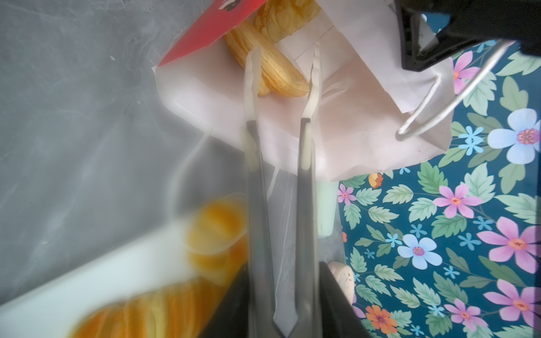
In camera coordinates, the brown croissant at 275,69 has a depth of 21.2 centimetres.
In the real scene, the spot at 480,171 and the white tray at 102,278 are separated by 58.6 centimetres, point to point.
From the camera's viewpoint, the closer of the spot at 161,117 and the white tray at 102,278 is the white tray at 102,278.
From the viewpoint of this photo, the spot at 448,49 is 12.6 centimetres away.
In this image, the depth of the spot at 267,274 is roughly 7.1 centimetres.
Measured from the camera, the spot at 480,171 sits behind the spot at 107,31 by 19.6 centimetres.
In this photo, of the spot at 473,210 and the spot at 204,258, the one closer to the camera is the spot at 204,258.
